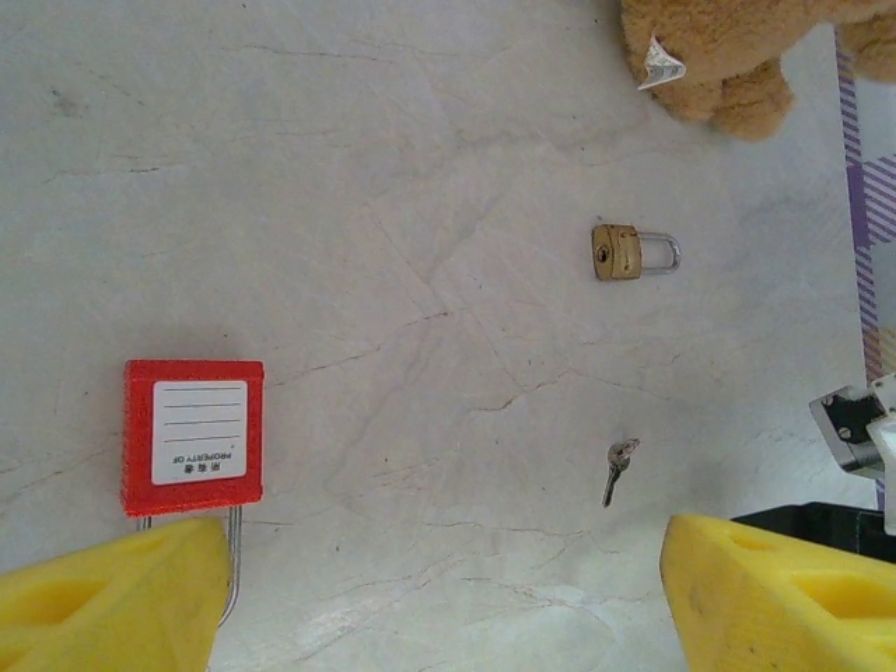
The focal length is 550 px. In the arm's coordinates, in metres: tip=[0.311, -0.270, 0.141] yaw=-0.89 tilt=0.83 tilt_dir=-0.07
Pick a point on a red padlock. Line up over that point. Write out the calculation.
Red padlock: pixel (193, 437)
Where the gripper would land: (253, 480)
Error right in the image ≈ -0.019 m
Error up in the image ≈ 0.014 m
Image right, in the arm's axes = (cos(yaw), sin(yaw)) = (cos(-0.89), sin(-0.89)) = (0.629, -0.777)
Image up, in the arm's axes = (-sin(yaw), cos(yaw)) = (0.777, 0.629)
Move = error right * image right + error up * image up = -0.019 * (0.629, -0.777) + 0.014 * (0.777, 0.629) = (-0.001, 0.024) m
New position = tip + move = (0.311, -0.270) + (-0.001, 0.024) = (0.310, -0.246) m
Length of the move = sqrt((-0.001)^2 + 0.024^2) = 0.024 m
Already lined up (within 0.02 m)? 0.024 >= 0.02, so no
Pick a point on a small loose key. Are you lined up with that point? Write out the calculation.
Small loose key: pixel (618, 469)
Where the gripper would land: (253, 480)
Error right in the image ≈ 0.203 m
Error up in the image ≈ -0.015 m
Image right, in the arm's axes = (cos(yaw), sin(yaw)) = (cos(-0.89), sin(-0.89)) = (0.629, -0.777)
Image up, in the arm's axes = (-sin(yaw), cos(yaw)) = (0.777, 0.629)
Move = error right * image right + error up * image up = 0.203 * (0.629, -0.777) + (-0.015) * (0.777, 0.629) = (0.116, -0.167) m
New position = tip + move = (0.311, -0.270) + (0.116, -0.167) = (0.427, -0.437) m
Length of the move = sqrt(0.116^2 + (-0.167)^2) = 0.203 m
Lined up (within 0.02 m)? 0.203 >= 0.02, so no
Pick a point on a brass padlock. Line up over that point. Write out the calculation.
Brass padlock: pixel (626, 255)
Where the gripper would land: (253, 480)
Error right in the image ≈ 0.195 m
Error up in the image ≈ 0.101 m
Image right, in the arm's axes = (cos(yaw), sin(yaw)) = (cos(-0.89), sin(-0.89)) = (0.629, -0.777)
Image up, in the arm's axes = (-sin(yaw), cos(yaw)) = (0.777, 0.629)
Move = error right * image right + error up * image up = 0.195 * (0.629, -0.777) + 0.101 * (0.777, 0.629) = (0.201, -0.088) m
New position = tip + move = (0.311, -0.270) + (0.201, -0.088) = (0.512, -0.358) m
Length of the move = sqrt(0.201^2 + (-0.088)^2) = 0.219 m
Already lined up (within 0.02 m)? 0.219 >= 0.02, so no
